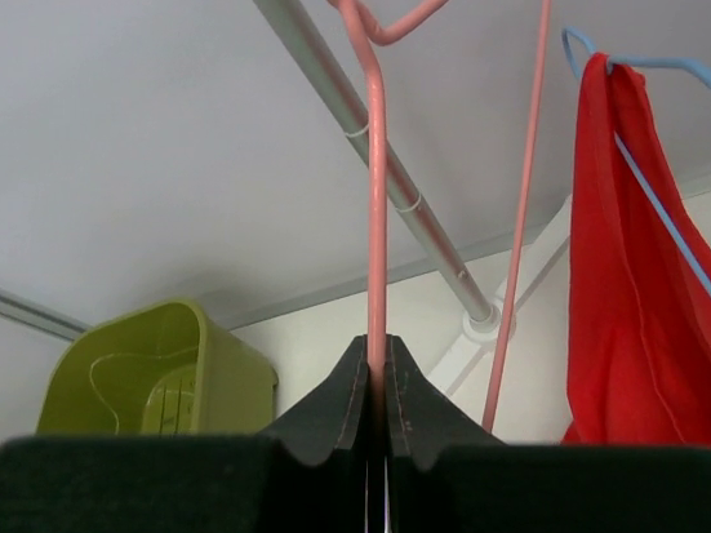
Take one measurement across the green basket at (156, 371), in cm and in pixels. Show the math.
Real size ≈ 28.4 cm
Edge pixels: (57, 367), (270, 367)
Size in pixels = 270 - 57 = 213 px
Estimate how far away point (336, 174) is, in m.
0.553
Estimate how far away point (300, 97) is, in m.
0.467
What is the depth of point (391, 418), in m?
0.088
